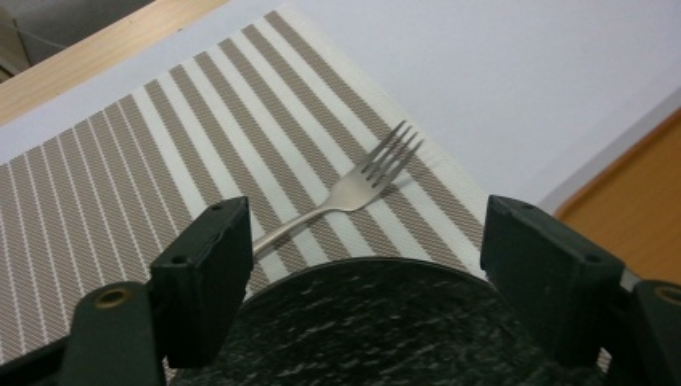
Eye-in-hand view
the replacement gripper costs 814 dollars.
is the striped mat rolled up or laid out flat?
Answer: laid out flat
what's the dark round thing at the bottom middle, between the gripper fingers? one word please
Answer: plate
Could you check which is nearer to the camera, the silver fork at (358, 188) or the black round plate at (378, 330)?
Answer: black round plate
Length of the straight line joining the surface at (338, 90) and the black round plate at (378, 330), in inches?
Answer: 6.4
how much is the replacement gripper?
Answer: the replacement gripper costs 814 dollars.
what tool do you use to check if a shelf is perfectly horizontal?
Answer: a spirit level
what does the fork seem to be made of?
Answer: it looks like it's made of metal.
